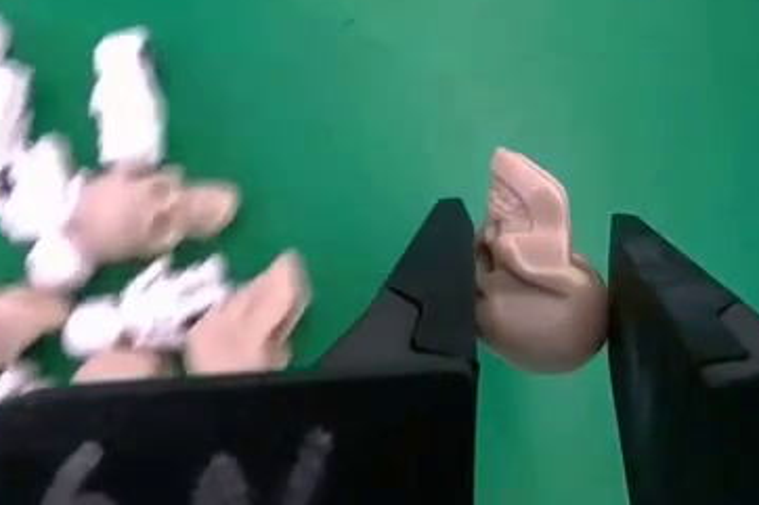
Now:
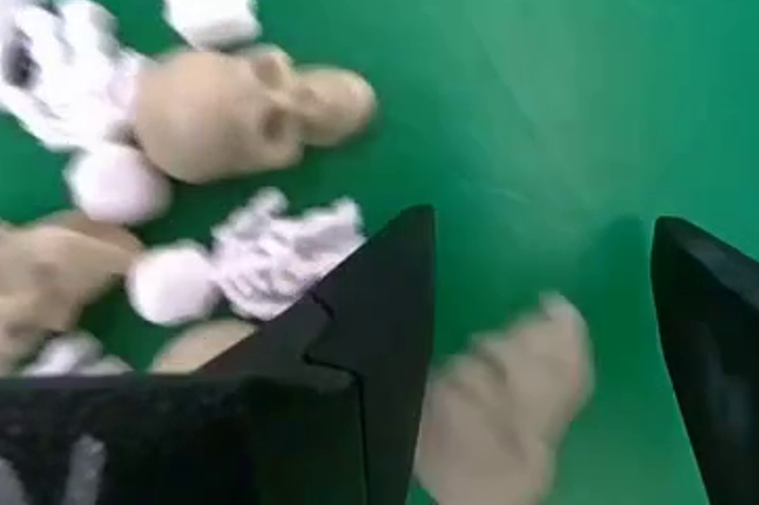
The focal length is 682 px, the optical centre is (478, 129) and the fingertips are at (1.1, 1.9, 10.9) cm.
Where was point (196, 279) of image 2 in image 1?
[106, 323]
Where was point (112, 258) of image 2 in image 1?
[50, 313]
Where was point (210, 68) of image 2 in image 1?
[126, 188]
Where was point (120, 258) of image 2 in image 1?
[56, 312]
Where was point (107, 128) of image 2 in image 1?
[56, 227]
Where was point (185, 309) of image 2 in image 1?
[95, 343]
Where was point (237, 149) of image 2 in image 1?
[137, 240]
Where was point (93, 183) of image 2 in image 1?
[42, 264]
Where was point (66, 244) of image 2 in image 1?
[24, 301]
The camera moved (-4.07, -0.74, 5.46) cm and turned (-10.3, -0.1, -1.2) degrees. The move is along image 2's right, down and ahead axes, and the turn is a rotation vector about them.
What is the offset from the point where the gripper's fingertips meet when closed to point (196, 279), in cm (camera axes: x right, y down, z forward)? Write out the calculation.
In image 1: (106, 323)
Lens distortion: small
Corrected for the turn = (106, 323) rotated by (10.3, 0.1, 1.2) degrees = (117, 188)
Disparity in y = 188 - 279 = -91 px
Pixels from centre = 188 - 129 = 59 px
Depth = (focal length · move down - pixels from centre · move ahead) / disparity = (682 · (-0.74) - 59 · 5.46) / (-91) = (-504.68 - 322.14) / (-91) = -826.82 / (-91) = 9.1 cm
Right of the camera = (x - centre x) · depth / focal length = (196 - 478) · 9.1 / 682 = -3.8 cm
Down from the camera = (y - centre y) · depth / focal length = (279 - 129) · 9.1 / 682 = 2.0 cm
Offset = (right, down, depth) - fingertips = (-3.8, 2.0, 9.1) - (1.1, 1.9, 10.9) = (-4.9, 0.1, -1.8) cm
Would closing now pinch that exact spot? maybe
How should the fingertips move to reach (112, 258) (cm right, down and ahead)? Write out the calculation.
In image 1: (50, 313)
Lens distortion: small
Corrected for the turn = (50, 313) rotated by (10.3, 0.1, 1.2) degrees = (62, 178)
Disparity in y = 178 - 258 = -80 px
Pixels from centre = 178 - 129 = 49 px
Depth = (focal length · move down - pixels from centre · move ahead) / disparity = (682 · (-0.74) - 49 · 5.46) / (-80) = (-504.68 - 267.54) / (-80) = -772.22 / (-80) = 9.7 cm
Right of the camera = (x - centre x) · depth / focal length = (112 - 478) · 9.7 / 682 = -5.2 cm
Down from the camera = (y - centre y) · depth / focal length = (258 - 129) · 9.7 / 682 = 1.8 cm
Offset = (right, down, depth) - fingertips = (-5.2, 1.8, 9.7) - (1.1, 1.9, 10.9) = (-6.3, -0.1, -1.2) cm
Would closing now pinch that exact spot? no
